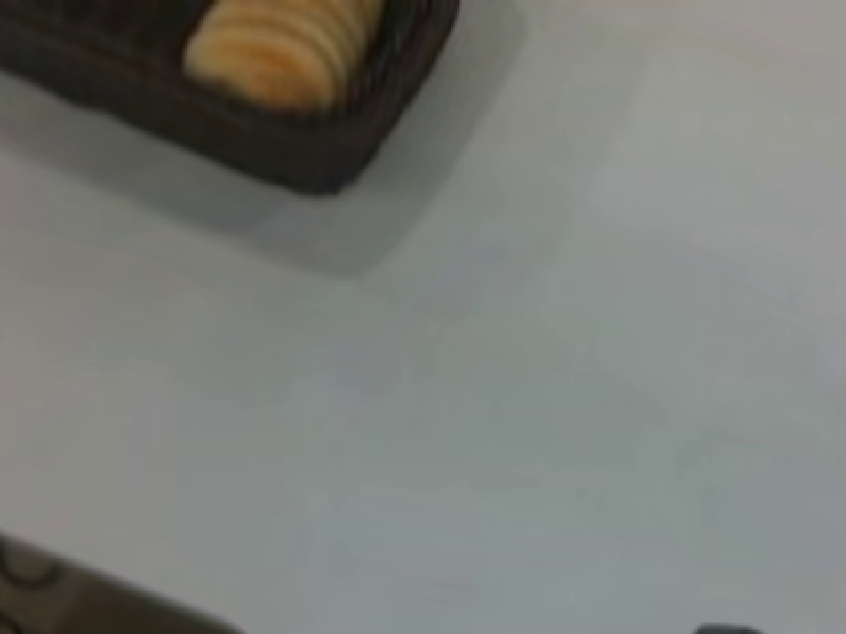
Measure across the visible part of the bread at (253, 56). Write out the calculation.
Physical size ≈ 7.3 cm
Endpoints: (183, 56), (365, 56)
Apparent size = 365 - 183 = 182 px
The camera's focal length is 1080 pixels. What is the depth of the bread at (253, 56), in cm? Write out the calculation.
Depth = focal length · physical size / apparent size = 1080 · 7.3 / 182 = 43.3 cm
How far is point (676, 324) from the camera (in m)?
0.485
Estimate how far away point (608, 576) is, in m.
0.435
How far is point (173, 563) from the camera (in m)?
0.437
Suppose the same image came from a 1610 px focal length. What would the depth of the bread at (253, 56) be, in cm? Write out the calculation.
Depth = focal length · physical size / apparent size = 1610 · 7.3 / 182 = 64.6 cm
